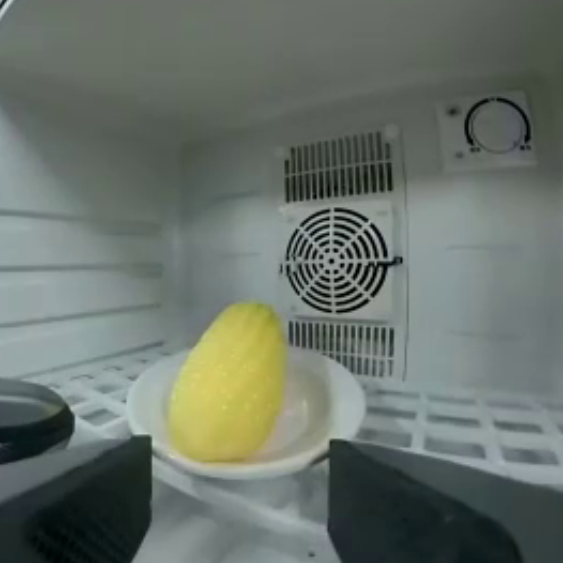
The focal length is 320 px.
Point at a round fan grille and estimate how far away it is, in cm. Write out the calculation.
Pixel: (341, 262)
Edges: (306, 215), (366, 304)
Size in pixels = √((366 − 306)² + (304 − 215)²) = 107 px
Real size ≈ 8.4 cm
Distance from the camera = focal length × real size / size in pixels = 320 × 8.4 / 107 = 25.1 cm
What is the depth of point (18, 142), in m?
0.201
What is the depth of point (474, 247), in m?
0.192
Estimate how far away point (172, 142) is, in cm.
31.7
